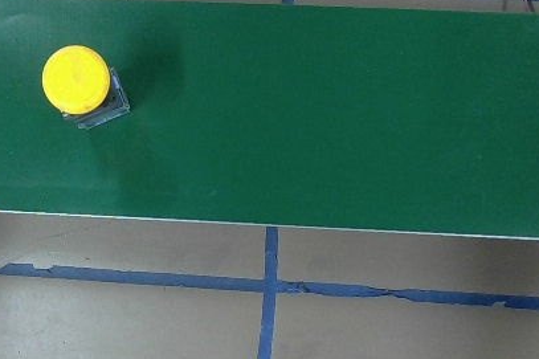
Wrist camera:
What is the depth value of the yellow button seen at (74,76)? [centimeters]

36.2 centimeters

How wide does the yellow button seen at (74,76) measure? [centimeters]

3.9 centimeters

